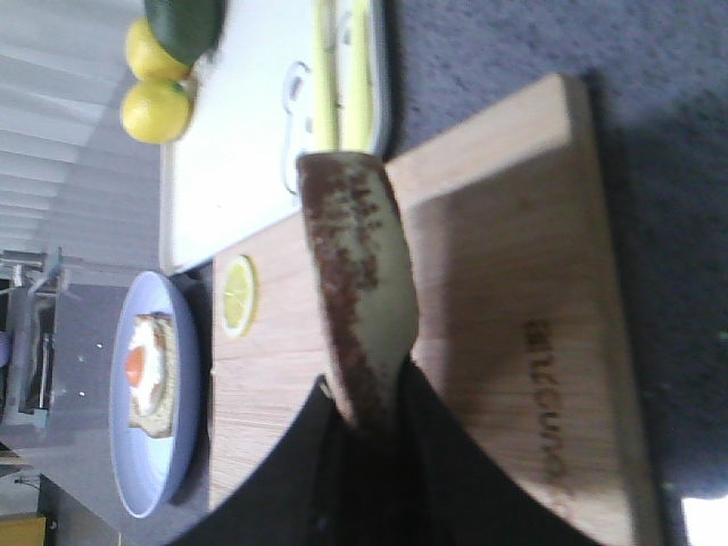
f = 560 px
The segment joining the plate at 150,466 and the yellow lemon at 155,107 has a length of 36 cm.
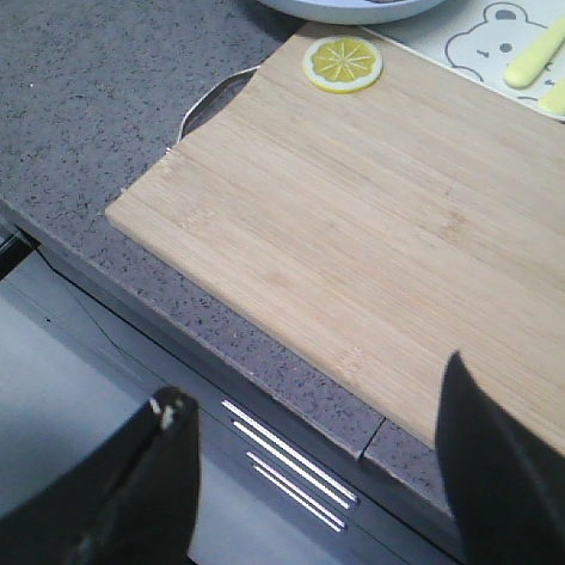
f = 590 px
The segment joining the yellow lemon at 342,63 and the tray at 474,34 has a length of 12 cm.
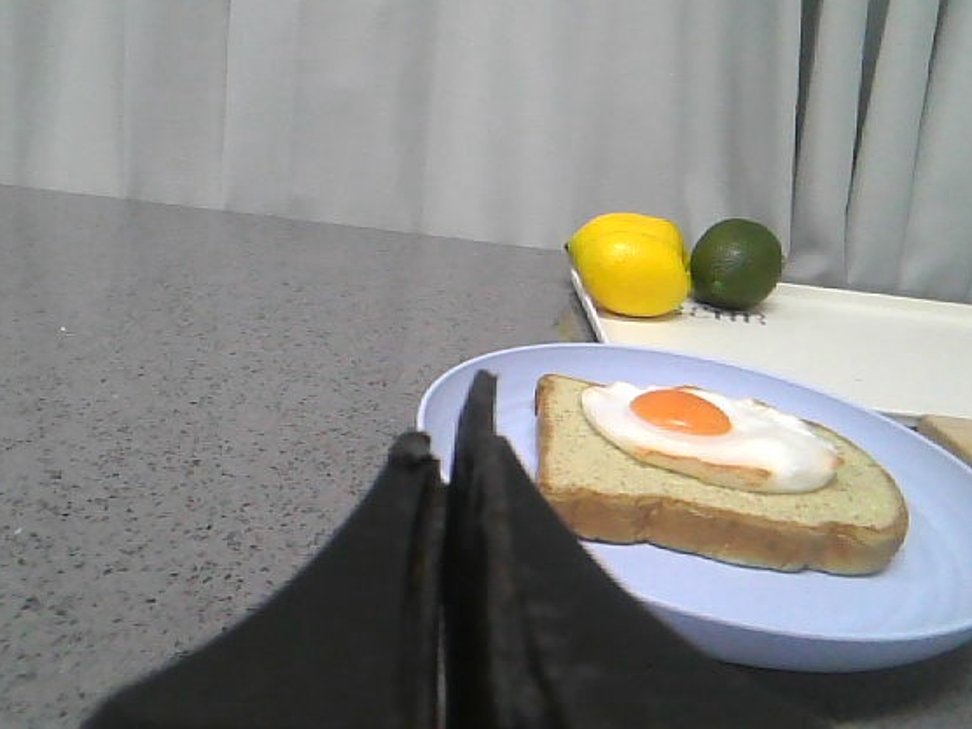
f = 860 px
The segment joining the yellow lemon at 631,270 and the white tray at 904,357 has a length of 20 cm.
